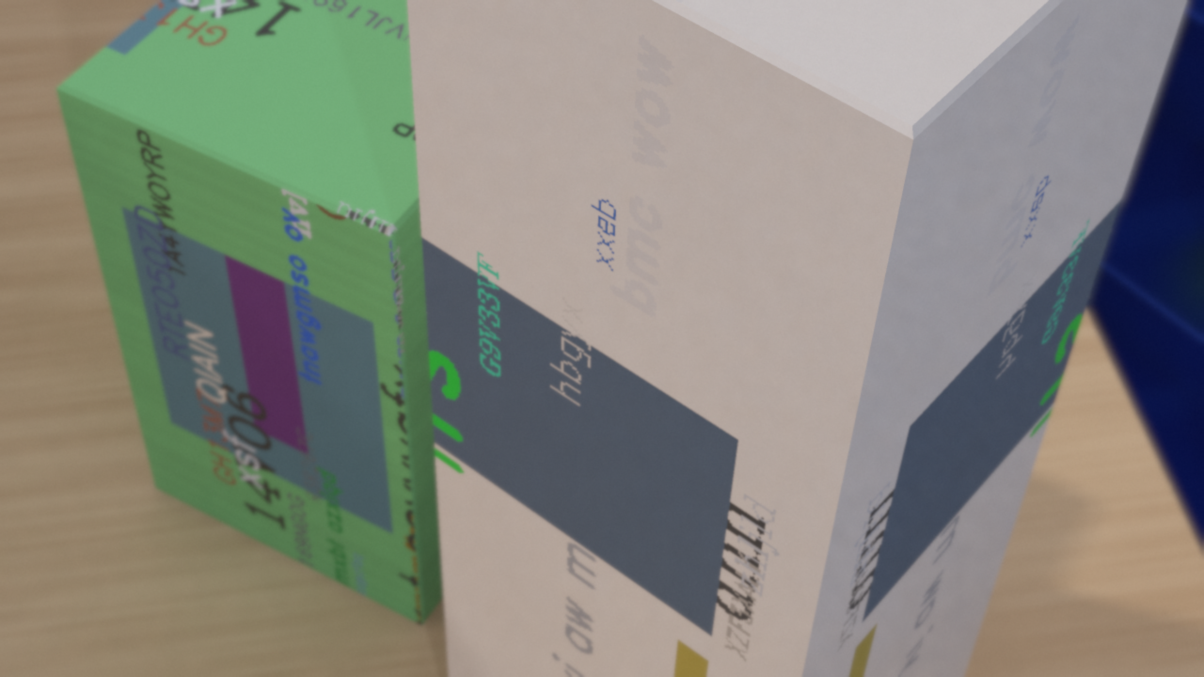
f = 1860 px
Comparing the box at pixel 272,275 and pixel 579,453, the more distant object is the box at pixel 272,275.
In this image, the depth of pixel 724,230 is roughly 211 mm.
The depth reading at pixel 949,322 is 227 mm.
